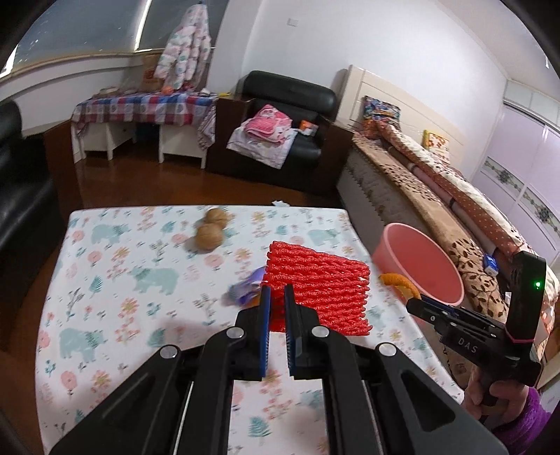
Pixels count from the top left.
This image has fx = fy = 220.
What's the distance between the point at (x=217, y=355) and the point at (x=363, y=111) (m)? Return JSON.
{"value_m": 2.11}

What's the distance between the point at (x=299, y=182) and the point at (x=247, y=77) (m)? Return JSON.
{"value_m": 1.06}

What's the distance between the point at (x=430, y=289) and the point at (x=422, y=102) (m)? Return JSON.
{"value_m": 2.19}

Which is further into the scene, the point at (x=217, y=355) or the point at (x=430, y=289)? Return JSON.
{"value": "point at (x=430, y=289)"}

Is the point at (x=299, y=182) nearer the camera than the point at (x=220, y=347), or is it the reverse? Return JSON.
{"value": "point at (x=220, y=347)"}

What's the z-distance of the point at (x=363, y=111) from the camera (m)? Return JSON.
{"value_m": 1.61}

